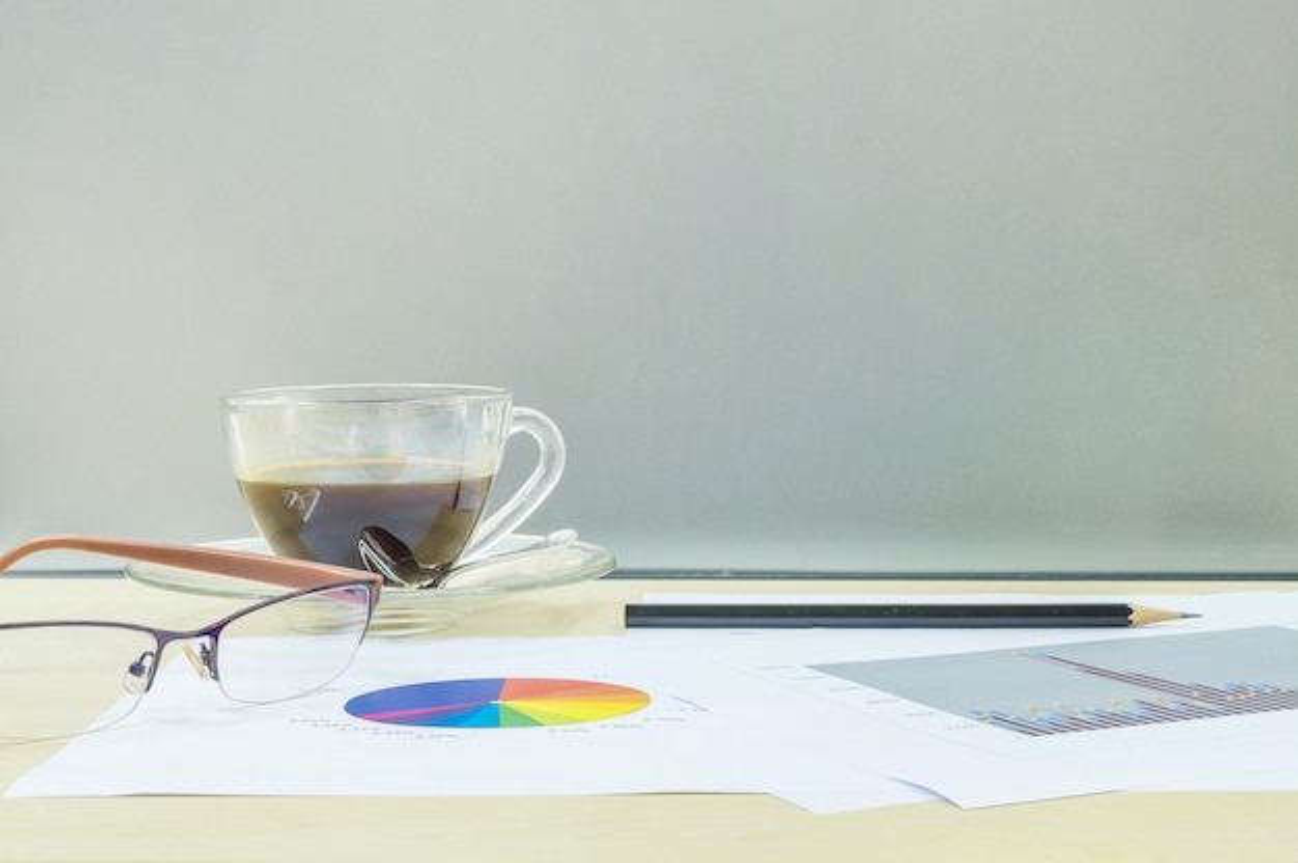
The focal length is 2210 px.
(1) Identify whichever of the rim of glass cup seen at (363, 393) and the clear glass saucer seen at (413, 600) lies farther from the camera. Tell me briefly.
Solution: That would be the rim of glass cup.
(2) How broad is the black pencil seen at (892, 615) in millimetres? Tell me briefly.
Solution: The black pencil seen at (892, 615): about 6 mm.
(3) Where along the depth axis is the black pencil seen at (892, 615), counting from the camera in millimetres? Tell me briefly.
Solution: Roughly 661 mm.
(4) Actual length of the glass coffee cup seen at (384, 467), please. I need it in millimetres. Tell me briefly.
Solution: It measures roughly 102 mm.
(5) The black pencil seen at (892, 615), the rim of glass cup seen at (363, 393): bigger? Tell me briefly.
Solution: The black pencil is the larger one.
(6) How long is it, the clear glass saucer seen at (413, 600) in millimetres? Tell me briefly.
Solution: It's 148 mm long.
